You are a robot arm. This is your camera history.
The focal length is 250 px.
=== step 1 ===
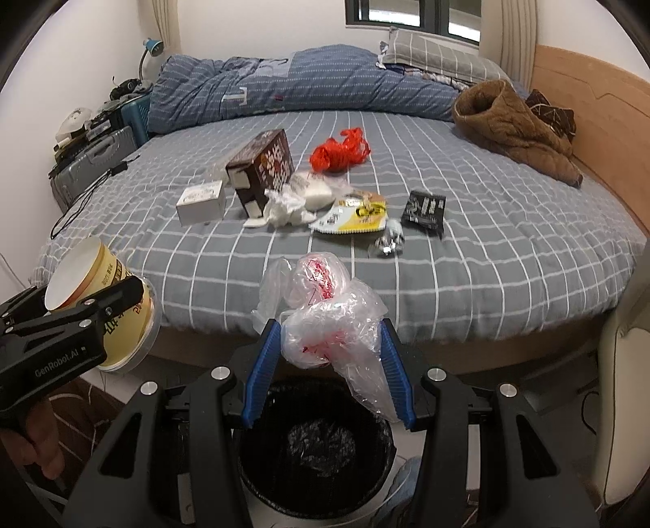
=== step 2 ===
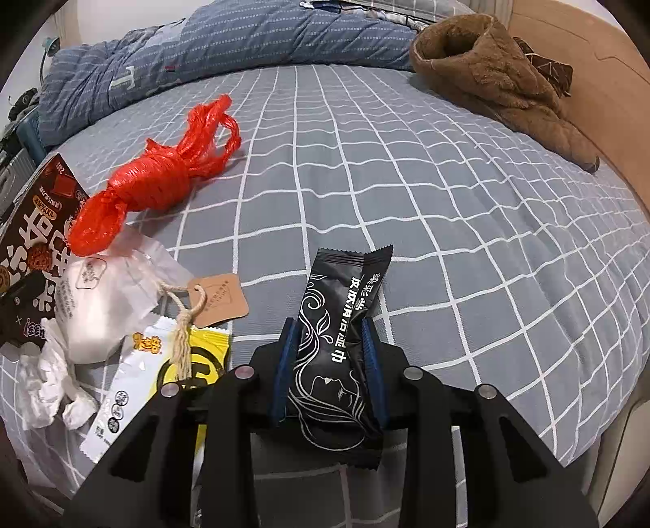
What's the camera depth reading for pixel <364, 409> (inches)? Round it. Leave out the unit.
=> 4
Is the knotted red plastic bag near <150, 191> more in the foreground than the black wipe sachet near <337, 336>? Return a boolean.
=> False
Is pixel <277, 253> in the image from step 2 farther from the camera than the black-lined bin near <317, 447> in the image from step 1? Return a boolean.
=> False
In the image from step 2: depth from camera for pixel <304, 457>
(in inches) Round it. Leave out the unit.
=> 4
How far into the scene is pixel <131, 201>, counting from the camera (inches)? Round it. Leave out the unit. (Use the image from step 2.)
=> 5
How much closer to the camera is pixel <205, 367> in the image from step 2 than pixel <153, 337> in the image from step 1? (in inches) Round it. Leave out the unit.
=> 1
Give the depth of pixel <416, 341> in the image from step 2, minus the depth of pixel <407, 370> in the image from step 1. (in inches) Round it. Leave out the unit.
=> 2
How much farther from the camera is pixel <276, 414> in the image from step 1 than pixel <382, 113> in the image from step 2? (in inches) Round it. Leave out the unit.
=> 5
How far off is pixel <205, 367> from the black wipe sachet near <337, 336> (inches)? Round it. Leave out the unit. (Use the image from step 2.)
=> 3
